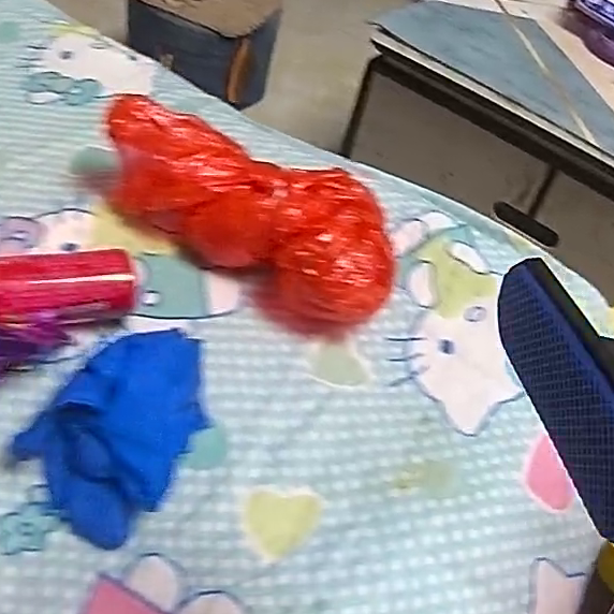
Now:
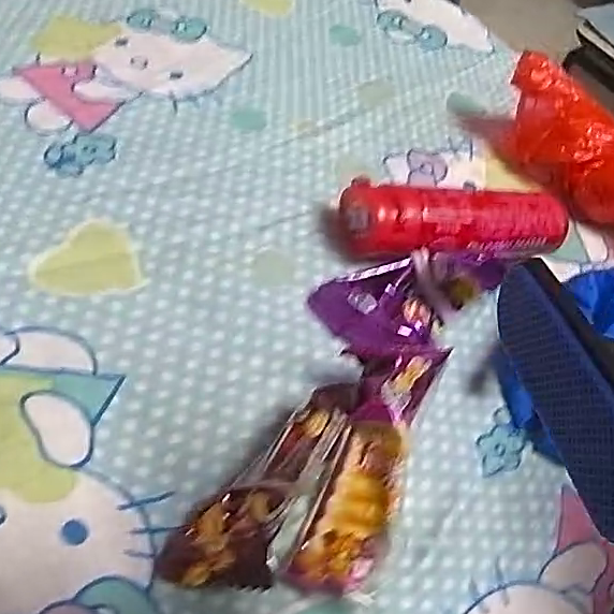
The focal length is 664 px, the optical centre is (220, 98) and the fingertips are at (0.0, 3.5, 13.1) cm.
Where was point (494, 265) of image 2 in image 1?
[53, 334]
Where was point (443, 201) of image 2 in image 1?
out of view
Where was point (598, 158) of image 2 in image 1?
[209, 198]
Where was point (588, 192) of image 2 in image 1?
[202, 237]
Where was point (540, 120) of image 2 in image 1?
[138, 168]
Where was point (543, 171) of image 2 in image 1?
[167, 219]
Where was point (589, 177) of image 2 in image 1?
[201, 221]
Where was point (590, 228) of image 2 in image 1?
[221, 274]
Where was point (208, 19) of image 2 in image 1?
out of view
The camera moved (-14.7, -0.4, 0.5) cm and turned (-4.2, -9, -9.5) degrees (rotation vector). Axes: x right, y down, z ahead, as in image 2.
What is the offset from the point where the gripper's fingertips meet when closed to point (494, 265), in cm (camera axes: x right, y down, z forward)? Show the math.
Same point in image 1: (53, 334)
Lens distortion: too large to triangulate
Depth: about 23.2 cm
Right of the camera: about 10.4 cm
Down from the camera: about 6.4 cm
From the fingertips = (right, down, depth) - fingertips = (10.4, 6.4, 23.2) - (0.0, 3.5, 13.1) = (10.4, 2.9, 10.1) cm
Would the fingertips close on that exact spot? no
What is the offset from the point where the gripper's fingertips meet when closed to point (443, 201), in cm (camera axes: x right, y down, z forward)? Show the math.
Same point in image 1: out of view, so can't triangulate
Depth: about 23.5 cm
Right of the camera: about 8.3 cm
Down from the camera: about 3.8 cm
From the fingertips = (right, down, depth) - fingertips = (8.3, 3.8, 23.5) - (0.0, 3.5, 13.1) = (8.3, 0.3, 10.4) cm
Would the fingertips close on that exact spot? no
